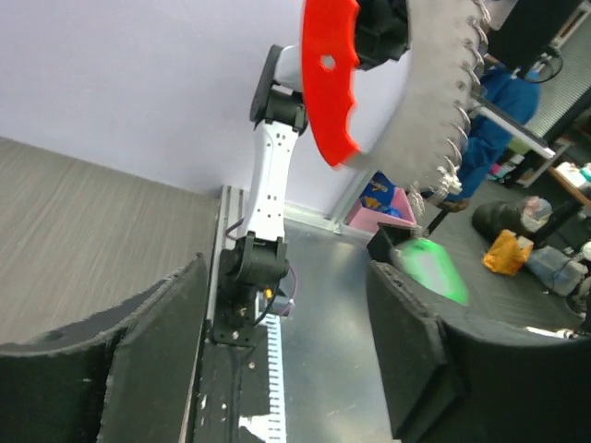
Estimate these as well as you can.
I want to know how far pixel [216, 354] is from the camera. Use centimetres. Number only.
55
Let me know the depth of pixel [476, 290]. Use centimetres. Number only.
259
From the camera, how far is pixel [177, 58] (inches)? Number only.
26
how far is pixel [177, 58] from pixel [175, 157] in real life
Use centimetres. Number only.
21
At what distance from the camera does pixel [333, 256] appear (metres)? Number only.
0.84
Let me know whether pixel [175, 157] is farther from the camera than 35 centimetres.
Yes
